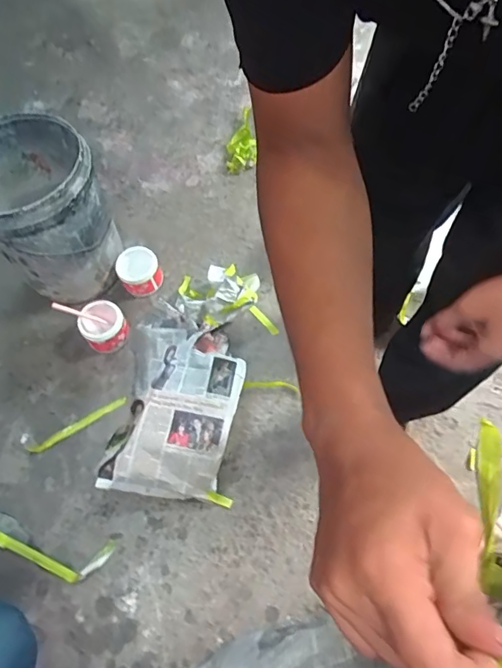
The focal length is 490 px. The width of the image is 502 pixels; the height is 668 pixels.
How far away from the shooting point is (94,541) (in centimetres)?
103.9

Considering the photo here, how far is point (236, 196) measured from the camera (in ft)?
4.753

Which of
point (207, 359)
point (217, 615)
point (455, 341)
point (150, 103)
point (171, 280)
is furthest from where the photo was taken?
point (150, 103)

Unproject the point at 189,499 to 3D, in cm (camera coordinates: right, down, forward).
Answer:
(-13.4, 36.2, 106.3)

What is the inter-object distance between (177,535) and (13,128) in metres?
0.961

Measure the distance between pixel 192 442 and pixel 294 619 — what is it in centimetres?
39.9

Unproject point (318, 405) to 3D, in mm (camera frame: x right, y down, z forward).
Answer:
(41, 43, 294)

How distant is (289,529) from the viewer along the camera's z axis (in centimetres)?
103.6

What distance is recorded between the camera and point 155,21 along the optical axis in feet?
6.005

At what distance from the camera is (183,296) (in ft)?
4.128

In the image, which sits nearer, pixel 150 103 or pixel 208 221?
pixel 208 221

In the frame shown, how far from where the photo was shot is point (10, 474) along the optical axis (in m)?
1.130

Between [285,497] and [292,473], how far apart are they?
5.2cm

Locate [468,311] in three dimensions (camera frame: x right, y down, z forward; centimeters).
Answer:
(22.1, -2.3, 49.5)

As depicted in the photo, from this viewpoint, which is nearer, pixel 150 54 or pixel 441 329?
pixel 441 329

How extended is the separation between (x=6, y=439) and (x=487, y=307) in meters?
1.103

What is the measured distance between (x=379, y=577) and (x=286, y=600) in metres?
0.874

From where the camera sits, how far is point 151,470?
102.5cm

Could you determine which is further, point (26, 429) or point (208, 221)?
point (208, 221)

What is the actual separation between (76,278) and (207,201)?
1.678 ft

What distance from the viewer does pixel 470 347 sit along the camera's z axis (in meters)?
0.522

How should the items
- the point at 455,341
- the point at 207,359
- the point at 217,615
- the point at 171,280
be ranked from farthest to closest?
1. the point at 171,280
2. the point at 207,359
3. the point at 217,615
4. the point at 455,341

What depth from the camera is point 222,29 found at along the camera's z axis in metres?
1.774
